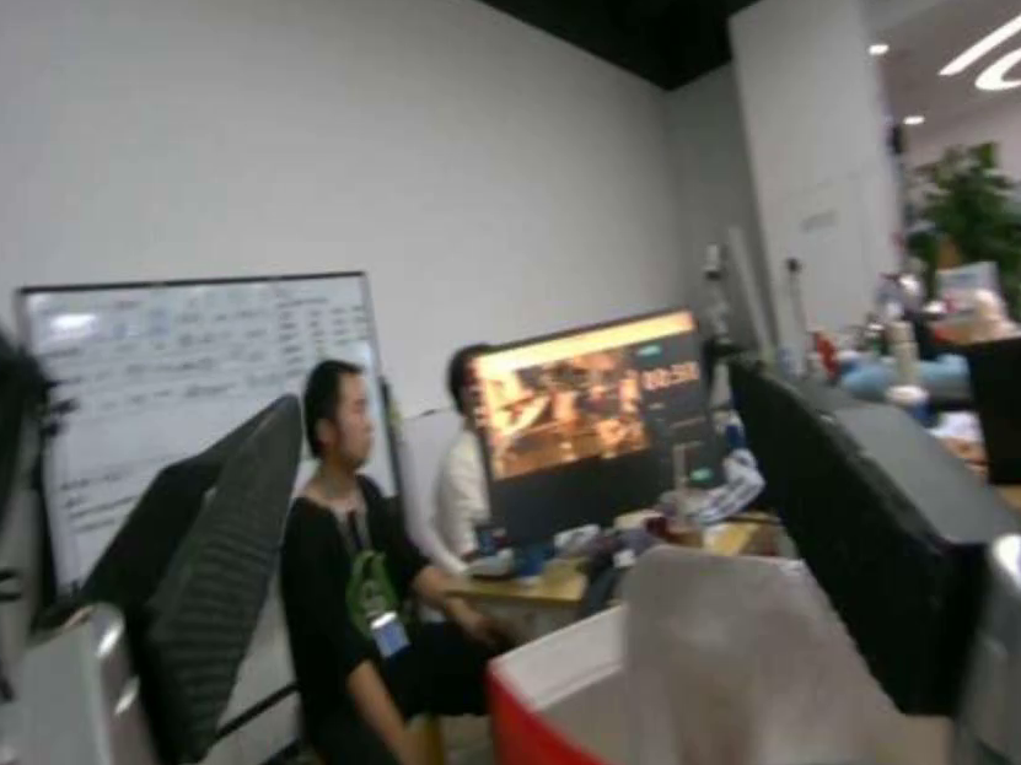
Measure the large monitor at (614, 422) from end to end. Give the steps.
Real span: about 55.4 cm
Endpoints: (484, 450), (705, 403)
Span in pixels = sqrt((705 - 484)^2 + (450 - 403)^2) = 226 px
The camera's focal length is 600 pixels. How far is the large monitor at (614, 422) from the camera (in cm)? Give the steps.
Distance = focal length * real span / span in pixels = 600 * 55.4 / 226 = 147.1 cm
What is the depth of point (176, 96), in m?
2.55
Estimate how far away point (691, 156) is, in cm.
571.7
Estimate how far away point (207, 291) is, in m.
2.43
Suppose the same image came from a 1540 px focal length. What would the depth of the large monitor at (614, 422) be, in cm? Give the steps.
Distance = focal length * real span / span in pixels = 1540 * 55.4 / 226 = 377.5 cm
